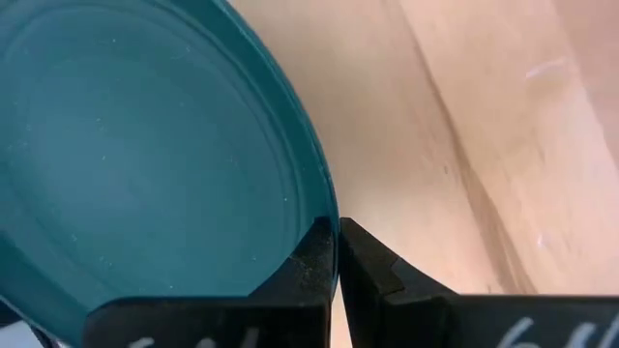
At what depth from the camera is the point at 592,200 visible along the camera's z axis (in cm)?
13.8

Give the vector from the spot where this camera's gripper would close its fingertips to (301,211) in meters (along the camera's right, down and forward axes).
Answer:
(-0.013, -0.005, 0.016)

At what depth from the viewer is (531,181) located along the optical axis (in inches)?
5.55

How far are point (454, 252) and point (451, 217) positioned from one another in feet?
0.07

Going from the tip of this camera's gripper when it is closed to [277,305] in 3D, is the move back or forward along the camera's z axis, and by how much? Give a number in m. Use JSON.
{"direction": "back", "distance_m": 0.074}

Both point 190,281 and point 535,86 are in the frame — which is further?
point 190,281

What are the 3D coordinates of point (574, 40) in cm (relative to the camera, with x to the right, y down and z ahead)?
(10.4, -5.4, 12.2)

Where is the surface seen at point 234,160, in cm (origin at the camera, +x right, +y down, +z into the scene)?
(-3.0, -0.6, 12.9)

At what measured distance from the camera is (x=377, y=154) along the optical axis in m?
0.15

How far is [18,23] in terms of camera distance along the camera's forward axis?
0.12m

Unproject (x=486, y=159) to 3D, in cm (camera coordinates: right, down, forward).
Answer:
(8.1, -0.7, 14.2)

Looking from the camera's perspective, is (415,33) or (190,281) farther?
(190,281)

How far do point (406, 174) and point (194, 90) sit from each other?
10.3cm

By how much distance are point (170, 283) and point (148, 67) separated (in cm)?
10.5

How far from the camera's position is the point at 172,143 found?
0.13 metres

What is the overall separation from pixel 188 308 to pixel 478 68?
0.14 meters

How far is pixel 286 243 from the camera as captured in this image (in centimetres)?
13.2

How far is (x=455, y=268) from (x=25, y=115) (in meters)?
0.22

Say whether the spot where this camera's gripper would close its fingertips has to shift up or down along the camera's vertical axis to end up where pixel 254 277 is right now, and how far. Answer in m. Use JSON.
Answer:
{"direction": "down", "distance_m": 0.028}

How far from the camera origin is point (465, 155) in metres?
0.14

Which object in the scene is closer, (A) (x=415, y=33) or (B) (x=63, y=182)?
(A) (x=415, y=33)

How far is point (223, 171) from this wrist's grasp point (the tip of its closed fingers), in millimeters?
55

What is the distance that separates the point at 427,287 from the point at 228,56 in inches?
3.84

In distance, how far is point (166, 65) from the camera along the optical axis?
0.393ft

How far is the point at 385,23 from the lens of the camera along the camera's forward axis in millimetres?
137
